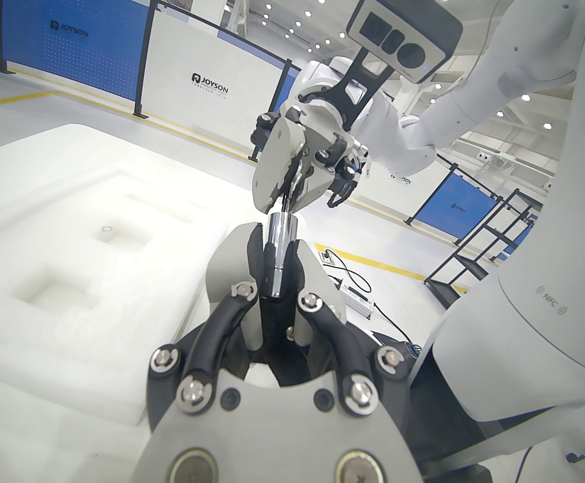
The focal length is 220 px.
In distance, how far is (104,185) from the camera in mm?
294

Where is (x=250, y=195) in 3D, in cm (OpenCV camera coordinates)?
(-8.0, -13.6, 59.0)

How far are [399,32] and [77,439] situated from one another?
33.5 cm

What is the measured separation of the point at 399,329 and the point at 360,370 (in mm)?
1680

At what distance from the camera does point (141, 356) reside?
16.1 centimetres

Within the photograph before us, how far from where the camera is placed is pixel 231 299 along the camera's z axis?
90mm

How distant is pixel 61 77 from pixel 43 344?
3.568m

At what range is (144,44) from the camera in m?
2.087

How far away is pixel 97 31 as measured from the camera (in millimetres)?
1949

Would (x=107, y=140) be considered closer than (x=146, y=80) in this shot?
Yes

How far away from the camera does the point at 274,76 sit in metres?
2.424

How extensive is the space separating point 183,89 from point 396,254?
306.9cm

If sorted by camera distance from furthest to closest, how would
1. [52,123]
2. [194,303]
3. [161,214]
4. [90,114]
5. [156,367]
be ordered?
[90,114] → [52,123] → [161,214] → [194,303] → [156,367]

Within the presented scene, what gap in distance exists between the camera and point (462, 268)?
2918 mm

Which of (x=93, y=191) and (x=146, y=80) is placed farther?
(x=146, y=80)

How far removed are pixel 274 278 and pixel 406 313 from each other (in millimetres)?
1940

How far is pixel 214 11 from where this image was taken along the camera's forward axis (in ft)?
9.772

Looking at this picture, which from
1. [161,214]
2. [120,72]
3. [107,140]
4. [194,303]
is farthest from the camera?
[120,72]

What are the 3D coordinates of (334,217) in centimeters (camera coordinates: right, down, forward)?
(64.4, -33.3, 258.9)

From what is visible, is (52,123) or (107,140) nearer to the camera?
(107,140)

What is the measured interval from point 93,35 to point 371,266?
11.880 ft

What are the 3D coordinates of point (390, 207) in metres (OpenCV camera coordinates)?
(1.845, -0.631, 3.610)

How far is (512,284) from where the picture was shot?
0.281 meters
